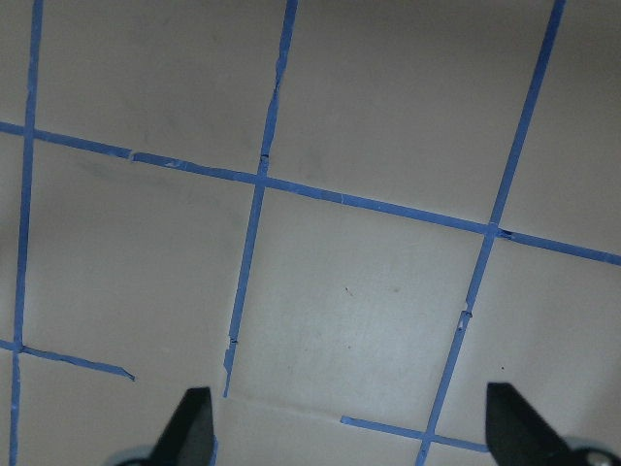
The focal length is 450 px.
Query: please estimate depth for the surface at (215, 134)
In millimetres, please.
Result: approx. 445 millimetres
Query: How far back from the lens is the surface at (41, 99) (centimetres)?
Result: approx. 44.4 centimetres
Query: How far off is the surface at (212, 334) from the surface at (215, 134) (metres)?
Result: approx. 0.214 metres
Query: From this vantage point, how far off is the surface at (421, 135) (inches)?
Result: approx. 17.3 inches
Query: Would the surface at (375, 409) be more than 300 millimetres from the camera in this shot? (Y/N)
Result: Y
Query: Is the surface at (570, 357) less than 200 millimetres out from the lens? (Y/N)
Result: N
